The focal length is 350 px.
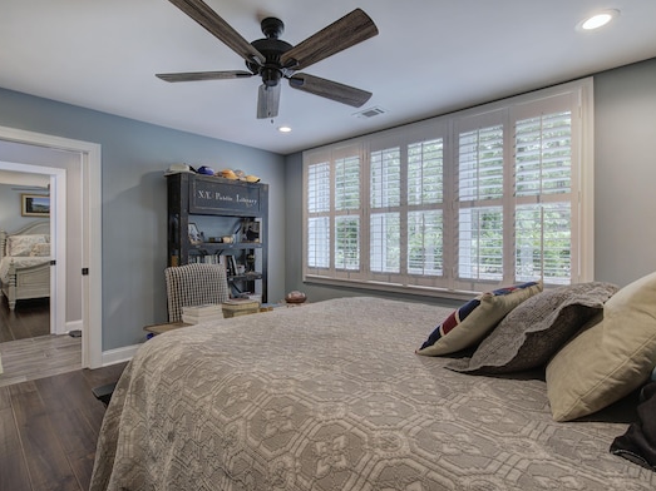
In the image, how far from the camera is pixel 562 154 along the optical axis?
9.54 ft

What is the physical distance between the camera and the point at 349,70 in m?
2.69

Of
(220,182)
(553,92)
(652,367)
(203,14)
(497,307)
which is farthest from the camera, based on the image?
(220,182)

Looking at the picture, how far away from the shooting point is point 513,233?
315cm

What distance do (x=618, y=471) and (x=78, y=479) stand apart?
2.37 meters

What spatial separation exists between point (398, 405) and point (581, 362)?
46 cm

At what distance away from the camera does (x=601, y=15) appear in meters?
2.08

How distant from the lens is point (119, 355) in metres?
3.59

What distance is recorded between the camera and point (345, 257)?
4493mm

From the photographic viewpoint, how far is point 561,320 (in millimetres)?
1018

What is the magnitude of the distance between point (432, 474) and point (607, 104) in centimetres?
318

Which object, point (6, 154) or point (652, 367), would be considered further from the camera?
point (6, 154)

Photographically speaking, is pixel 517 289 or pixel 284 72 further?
pixel 284 72

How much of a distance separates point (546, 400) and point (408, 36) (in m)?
2.18

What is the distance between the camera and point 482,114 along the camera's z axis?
10.9ft

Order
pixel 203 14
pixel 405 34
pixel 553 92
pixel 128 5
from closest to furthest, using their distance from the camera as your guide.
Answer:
pixel 203 14 → pixel 128 5 → pixel 405 34 → pixel 553 92

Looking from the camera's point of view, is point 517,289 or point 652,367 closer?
point 652,367

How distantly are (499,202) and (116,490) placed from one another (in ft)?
10.8

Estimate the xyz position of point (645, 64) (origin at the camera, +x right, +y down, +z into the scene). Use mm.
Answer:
(2251, -1291, 2606)

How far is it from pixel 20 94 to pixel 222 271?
7.70 feet

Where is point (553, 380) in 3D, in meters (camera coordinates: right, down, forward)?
(0.60, 0.36, 0.97)

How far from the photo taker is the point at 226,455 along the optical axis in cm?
99

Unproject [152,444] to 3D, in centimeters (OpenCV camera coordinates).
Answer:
(-66, 75, 130)
